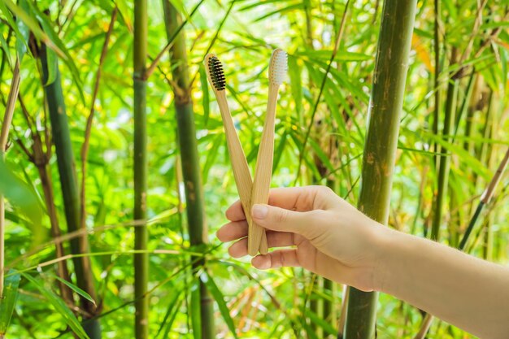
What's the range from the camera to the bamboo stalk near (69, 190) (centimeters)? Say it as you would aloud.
one hundred thirty-eight centimetres

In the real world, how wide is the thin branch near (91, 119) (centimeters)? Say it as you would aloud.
one centimetre

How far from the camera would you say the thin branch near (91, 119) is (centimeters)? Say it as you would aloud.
one hundred thirty-eight centimetres

